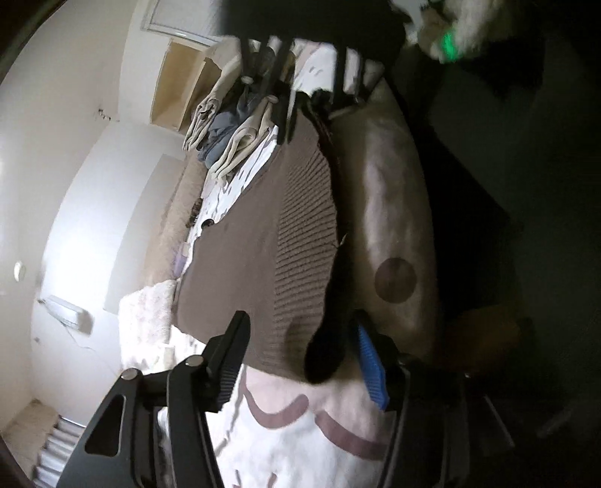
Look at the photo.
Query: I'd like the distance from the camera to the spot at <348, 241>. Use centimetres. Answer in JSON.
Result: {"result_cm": 13.1}
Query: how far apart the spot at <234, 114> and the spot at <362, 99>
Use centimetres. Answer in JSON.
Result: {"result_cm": 30.5}
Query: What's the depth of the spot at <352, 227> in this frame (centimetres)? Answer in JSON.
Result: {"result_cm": 13.1}
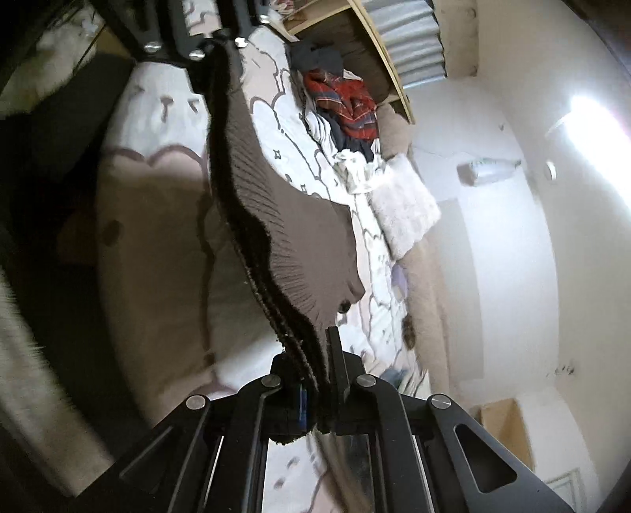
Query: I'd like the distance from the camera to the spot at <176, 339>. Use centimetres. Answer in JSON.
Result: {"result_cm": 19.8}
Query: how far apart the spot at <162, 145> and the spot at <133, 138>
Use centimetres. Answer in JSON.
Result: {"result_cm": 4.0}
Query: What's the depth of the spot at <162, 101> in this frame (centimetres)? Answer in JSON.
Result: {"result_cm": 20.3}
